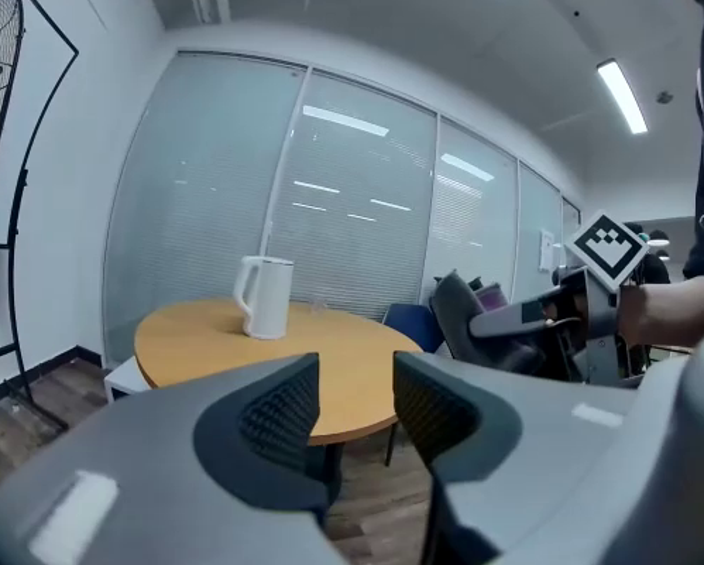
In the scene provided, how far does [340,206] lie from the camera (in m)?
1.274

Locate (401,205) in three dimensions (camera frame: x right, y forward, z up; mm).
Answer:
(340, 1374, 529)

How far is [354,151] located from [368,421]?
1.423 meters

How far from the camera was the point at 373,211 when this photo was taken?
1.329 meters

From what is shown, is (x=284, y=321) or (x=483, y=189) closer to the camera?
(x=284, y=321)

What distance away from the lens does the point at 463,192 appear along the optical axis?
1.502 m

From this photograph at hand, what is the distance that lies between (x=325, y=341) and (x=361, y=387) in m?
0.289

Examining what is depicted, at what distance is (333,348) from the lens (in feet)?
2.277

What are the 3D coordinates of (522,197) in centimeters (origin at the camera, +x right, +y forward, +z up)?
(179.7, 172.1, 85.4)

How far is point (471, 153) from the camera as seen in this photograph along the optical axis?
149.0 centimetres

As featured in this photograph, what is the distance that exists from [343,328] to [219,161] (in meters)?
1.186

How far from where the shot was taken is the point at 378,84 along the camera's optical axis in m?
1.189

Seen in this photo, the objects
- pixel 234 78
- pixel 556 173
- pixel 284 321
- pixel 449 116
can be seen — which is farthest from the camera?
pixel 556 173

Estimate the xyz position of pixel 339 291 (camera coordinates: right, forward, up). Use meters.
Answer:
(-0.080, 1.341, -0.058)

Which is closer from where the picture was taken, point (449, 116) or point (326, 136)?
point (326, 136)

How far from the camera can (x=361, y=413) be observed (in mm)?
395

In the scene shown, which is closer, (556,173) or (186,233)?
(186,233)

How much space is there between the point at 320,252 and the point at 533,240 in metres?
2.258

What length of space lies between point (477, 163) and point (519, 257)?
105.0 cm

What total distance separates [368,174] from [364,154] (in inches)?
5.69

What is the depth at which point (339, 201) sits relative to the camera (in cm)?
126.7

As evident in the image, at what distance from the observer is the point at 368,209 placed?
1322 millimetres

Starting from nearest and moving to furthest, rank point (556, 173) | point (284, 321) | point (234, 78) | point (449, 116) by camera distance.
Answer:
point (284, 321)
point (234, 78)
point (449, 116)
point (556, 173)
